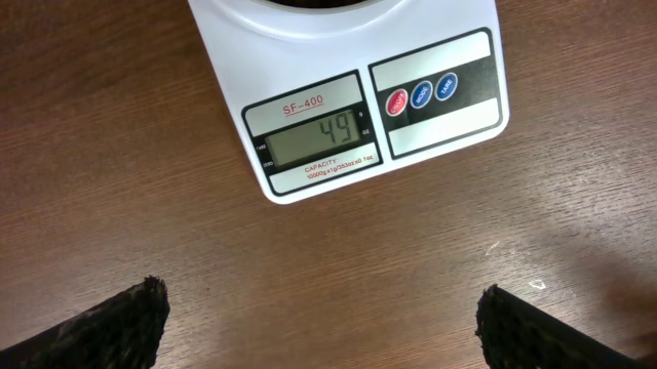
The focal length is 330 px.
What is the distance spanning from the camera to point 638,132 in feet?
0.702

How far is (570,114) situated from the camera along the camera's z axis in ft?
0.689

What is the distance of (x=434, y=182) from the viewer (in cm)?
21.7

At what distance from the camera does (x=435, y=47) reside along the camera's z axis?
17.9 cm

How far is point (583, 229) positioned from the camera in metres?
0.227

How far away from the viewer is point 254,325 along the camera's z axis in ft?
0.771

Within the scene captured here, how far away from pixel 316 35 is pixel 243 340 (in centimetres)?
20.8

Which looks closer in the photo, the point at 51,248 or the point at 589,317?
the point at 51,248

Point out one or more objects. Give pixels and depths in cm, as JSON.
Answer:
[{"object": "white scale", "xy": [349, 113], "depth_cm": 18.7}]

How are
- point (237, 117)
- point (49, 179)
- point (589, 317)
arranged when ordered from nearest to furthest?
point (237, 117) < point (49, 179) < point (589, 317)

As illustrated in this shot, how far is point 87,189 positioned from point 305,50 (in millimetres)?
164

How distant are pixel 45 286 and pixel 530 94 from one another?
0.343 m

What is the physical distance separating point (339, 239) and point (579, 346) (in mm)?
166

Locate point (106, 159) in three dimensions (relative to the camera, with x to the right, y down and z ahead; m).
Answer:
(-0.140, -0.016, 0.208)

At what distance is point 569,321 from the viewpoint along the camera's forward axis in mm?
242

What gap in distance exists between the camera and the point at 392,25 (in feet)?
0.571

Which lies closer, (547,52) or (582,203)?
(547,52)

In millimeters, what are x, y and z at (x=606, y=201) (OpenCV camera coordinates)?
(188, 11, 223)
